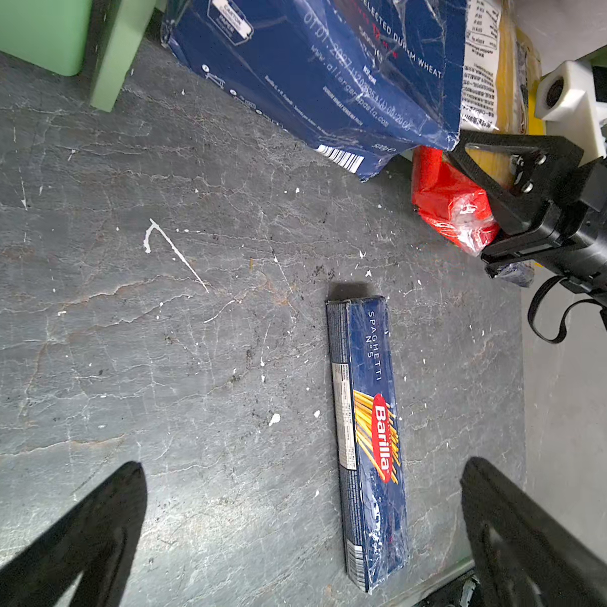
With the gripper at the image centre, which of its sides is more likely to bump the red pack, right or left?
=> right
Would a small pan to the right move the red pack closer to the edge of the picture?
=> no
